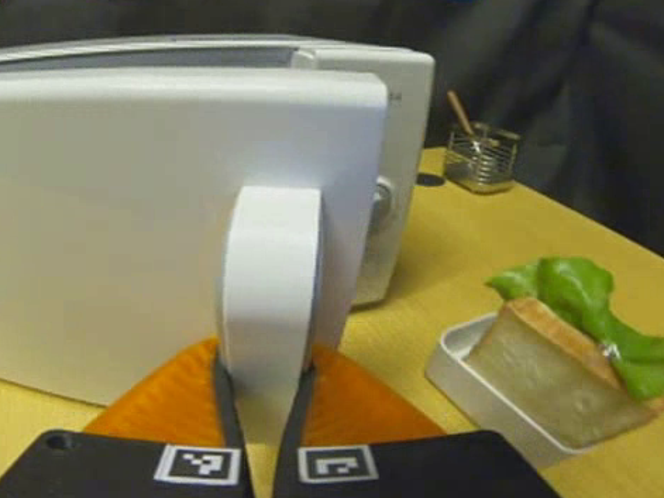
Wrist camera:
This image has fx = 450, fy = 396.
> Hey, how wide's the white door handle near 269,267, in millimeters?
Around 23 millimeters, I'd say.
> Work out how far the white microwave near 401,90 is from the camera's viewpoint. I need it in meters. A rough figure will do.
Somewhere near 0.25 meters.
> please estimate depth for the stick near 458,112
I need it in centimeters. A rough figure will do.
I'd say 62 centimeters.
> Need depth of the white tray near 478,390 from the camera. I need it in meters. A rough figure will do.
Around 0.20 meters.
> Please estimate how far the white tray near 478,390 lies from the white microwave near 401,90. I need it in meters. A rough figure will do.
Around 0.20 meters, point to point.
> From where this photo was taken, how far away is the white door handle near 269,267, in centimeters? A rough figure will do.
Maybe 11 centimeters.
